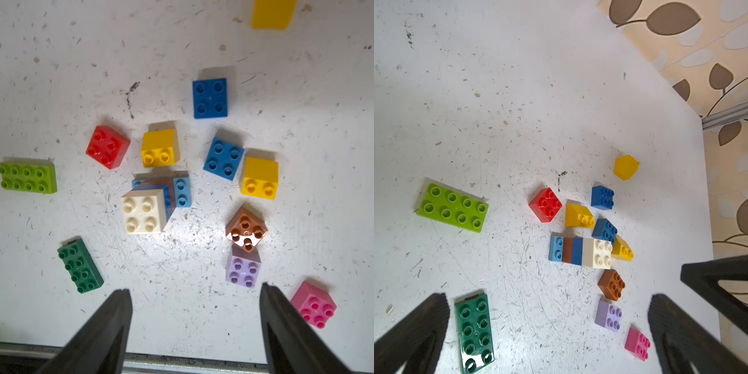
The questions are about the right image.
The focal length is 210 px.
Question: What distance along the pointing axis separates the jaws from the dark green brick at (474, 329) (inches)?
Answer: About 2.5in, forward only.

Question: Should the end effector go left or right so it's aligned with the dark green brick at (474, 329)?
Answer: The answer is left.

